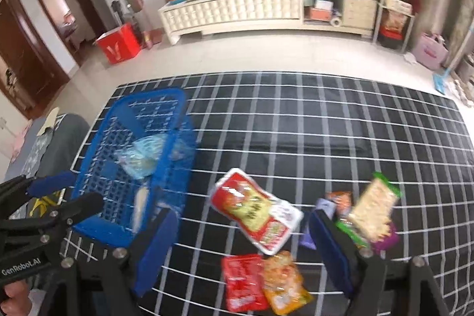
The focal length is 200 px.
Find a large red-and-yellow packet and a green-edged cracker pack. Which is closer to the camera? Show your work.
Large red-and-yellow packet: at (258, 213), depth ~ 29.9 cm
Green-edged cracker pack: at (375, 210), depth ~ 25.8 cm
Comparison: 25.8 < 29.9
Closer to the camera: green-edged cracker pack
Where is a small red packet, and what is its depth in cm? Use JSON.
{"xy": [241, 283], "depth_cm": 26.0}
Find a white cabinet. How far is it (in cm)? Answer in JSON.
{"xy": [241, 10], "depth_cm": 125.1}
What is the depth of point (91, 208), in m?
0.12
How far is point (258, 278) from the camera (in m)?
0.26
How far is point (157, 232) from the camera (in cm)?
8.5
